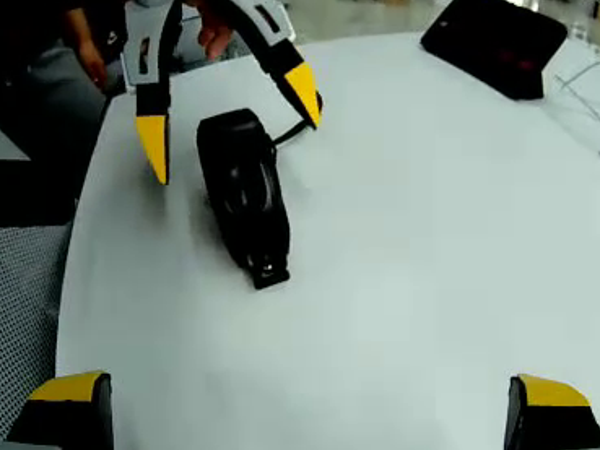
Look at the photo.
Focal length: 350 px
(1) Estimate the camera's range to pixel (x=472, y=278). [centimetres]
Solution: Approx. 20.4 cm
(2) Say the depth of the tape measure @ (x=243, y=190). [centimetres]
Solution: Approx. 20.8 cm
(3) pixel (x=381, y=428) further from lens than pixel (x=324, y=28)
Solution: No
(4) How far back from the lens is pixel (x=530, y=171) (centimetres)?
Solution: Approx. 26.3 cm
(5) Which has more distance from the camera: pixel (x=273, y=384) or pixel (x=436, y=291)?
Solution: Pixel (x=436, y=291)
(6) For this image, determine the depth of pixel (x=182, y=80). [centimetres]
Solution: Approx. 50.3 cm
